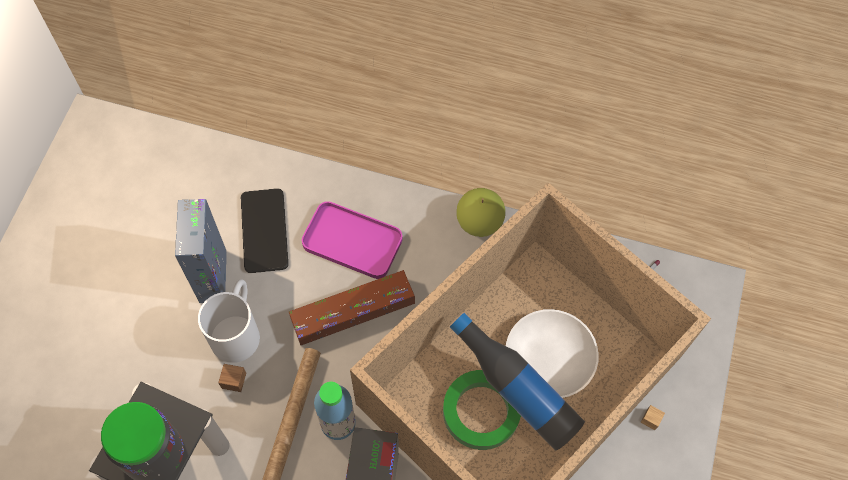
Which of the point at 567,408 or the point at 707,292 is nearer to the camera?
the point at 567,408

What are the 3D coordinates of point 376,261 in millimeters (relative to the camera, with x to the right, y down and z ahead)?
(-75, 34, 1592)

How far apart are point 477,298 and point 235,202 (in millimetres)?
424

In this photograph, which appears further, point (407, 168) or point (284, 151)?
point (407, 168)

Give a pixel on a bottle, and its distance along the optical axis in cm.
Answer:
(335, 411), 136.2 cm

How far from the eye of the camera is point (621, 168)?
2507 mm

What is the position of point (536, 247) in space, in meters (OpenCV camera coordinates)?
(0.180, 0.012, 1.607)

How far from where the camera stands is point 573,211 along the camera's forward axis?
4.749ft

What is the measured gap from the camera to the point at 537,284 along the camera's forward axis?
1580mm

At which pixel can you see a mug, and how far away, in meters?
(228, 323), 1.544 meters

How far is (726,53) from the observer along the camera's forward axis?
265.7 cm

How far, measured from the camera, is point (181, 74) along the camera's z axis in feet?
8.545

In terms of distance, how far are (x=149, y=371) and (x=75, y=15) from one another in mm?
1501

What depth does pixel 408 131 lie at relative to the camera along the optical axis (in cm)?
254.3

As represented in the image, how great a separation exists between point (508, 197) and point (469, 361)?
996 millimetres

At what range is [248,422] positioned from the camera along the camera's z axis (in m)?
1.484

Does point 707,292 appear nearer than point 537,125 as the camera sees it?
Yes

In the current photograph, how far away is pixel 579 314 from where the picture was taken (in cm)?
156.0

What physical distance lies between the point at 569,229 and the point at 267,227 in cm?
48.1
